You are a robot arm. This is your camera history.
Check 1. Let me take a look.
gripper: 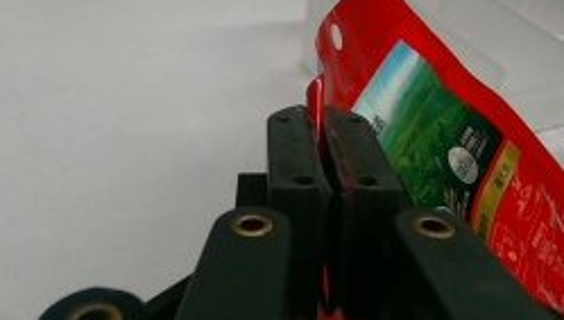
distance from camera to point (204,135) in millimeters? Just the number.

280

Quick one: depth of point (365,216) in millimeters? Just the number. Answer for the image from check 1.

80

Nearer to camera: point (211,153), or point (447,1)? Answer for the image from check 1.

point (211,153)

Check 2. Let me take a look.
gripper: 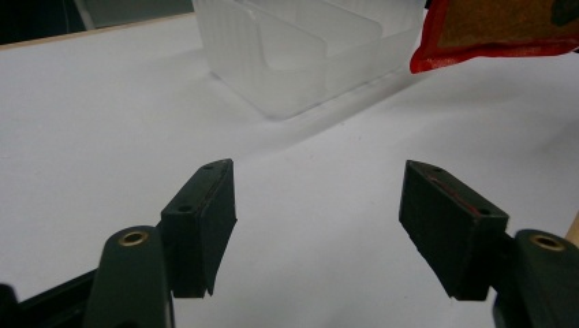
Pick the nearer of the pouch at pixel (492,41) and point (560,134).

pouch at pixel (492,41)

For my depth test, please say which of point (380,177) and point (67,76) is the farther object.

point (67,76)

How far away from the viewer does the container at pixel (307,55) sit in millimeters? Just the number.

269

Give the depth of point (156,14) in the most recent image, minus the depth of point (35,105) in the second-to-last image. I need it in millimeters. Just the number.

1254

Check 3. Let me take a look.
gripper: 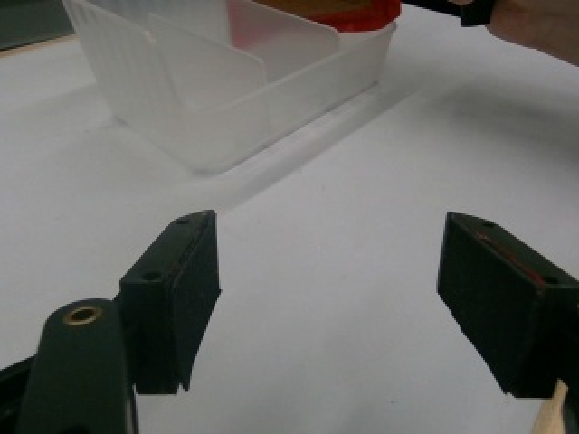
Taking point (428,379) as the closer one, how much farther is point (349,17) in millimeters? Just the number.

167

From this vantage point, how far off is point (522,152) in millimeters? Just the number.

294

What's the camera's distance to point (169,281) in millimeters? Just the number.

69

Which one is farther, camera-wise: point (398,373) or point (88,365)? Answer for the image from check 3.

point (398,373)

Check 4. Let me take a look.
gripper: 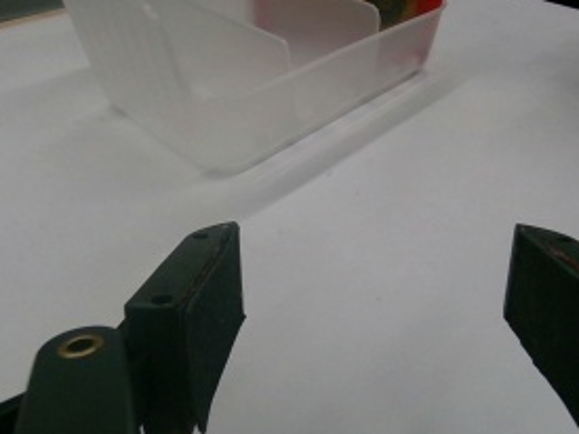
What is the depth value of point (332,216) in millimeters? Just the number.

237

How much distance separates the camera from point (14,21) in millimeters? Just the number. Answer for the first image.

326

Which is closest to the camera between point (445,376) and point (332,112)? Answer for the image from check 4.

point (445,376)

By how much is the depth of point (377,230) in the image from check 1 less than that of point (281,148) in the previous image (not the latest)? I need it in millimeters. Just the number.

203

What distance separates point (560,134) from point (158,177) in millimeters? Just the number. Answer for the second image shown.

363

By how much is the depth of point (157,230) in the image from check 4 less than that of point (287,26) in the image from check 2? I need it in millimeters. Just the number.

42

